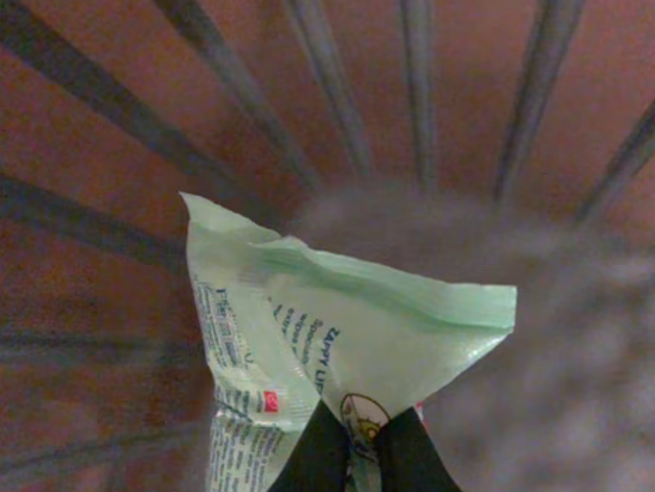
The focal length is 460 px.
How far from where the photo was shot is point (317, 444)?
7.1cm

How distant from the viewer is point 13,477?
14.5 cm

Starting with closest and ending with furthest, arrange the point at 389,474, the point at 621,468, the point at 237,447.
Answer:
the point at 389,474, the point at 237,447, the point at 621,468

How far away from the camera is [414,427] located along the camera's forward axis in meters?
0.071

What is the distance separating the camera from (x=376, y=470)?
0.212 ft

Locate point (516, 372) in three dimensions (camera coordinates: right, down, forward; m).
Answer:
(0.079, 0.053, 0.183)

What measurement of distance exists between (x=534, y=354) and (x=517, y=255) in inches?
1.66

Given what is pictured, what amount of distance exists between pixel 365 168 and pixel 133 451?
0.150 meters

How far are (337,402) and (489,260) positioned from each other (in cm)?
13.4

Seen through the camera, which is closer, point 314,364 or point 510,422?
point 314,364

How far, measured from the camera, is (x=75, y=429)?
0.525 ft

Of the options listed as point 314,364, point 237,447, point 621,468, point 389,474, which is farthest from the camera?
point 621,468

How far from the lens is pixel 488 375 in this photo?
0.610 feet

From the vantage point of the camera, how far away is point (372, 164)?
0.208 meters

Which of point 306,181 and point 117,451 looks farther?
point 306,181

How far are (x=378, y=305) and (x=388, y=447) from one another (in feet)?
0.098

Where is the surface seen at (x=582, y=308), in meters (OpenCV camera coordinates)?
(0.106, 0.026, 0.181)

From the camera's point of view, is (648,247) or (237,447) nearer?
(237,447)

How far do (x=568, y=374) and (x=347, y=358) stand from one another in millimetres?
136

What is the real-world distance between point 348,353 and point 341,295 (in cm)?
1.3

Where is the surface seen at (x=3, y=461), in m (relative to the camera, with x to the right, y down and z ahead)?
(-0.095, 0.064, 0.143)

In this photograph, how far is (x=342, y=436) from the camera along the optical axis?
0.240ft

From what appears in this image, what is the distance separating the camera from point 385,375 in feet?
0.270
